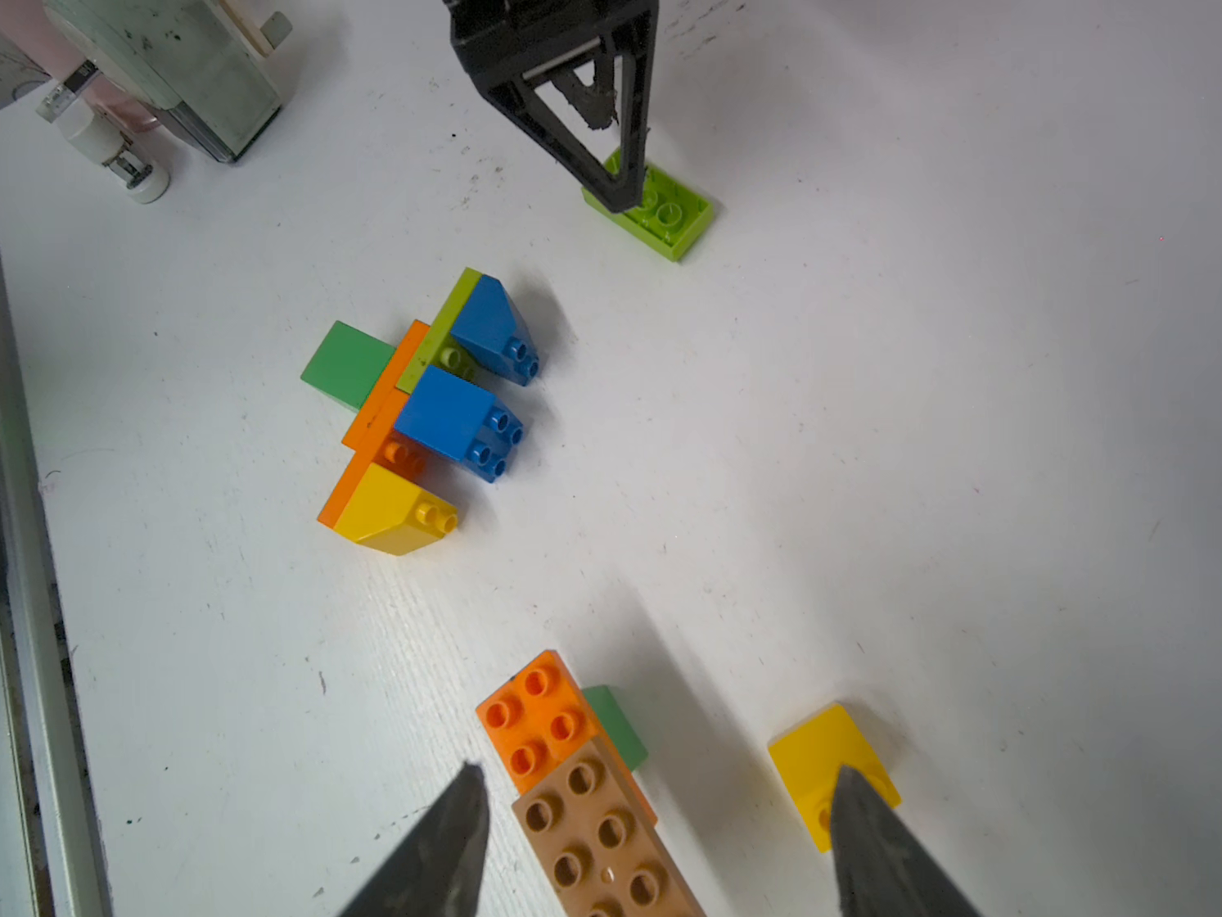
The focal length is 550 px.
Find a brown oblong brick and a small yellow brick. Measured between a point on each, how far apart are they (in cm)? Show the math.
Brown oblong brick: at (611, 865), depth ~ 16.2 cm
Small yellow brick: at (818, 751), depth ~ 19.6 cm
Difference across the image ~ 7.4 cm
Depth difference = 19.6 - 16.2 = 3.4 cm
Straight-line distance = sqrt(difference across the image**2 + depth difference**2) = sqrt(7.4**2 + 3.4**2) = 8.1 cm
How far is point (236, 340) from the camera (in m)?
0.315
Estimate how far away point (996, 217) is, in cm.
26.5
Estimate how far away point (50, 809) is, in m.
0.254
